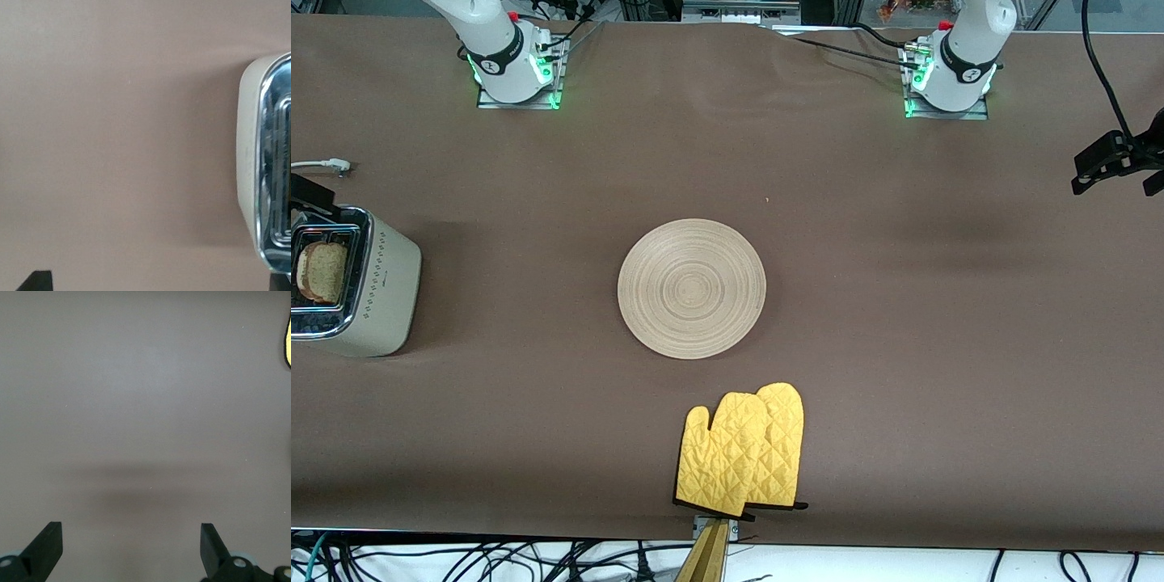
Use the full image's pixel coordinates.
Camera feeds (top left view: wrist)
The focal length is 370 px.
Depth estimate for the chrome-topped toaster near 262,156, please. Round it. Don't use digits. thirty-seven centimetres
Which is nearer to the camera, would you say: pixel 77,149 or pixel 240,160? pixel 240,160
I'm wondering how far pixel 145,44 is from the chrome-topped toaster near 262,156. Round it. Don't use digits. twenty-six centimetres
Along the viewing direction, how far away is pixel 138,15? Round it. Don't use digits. fifty-three centimetres
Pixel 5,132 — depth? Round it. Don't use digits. fifty-nine centimetres
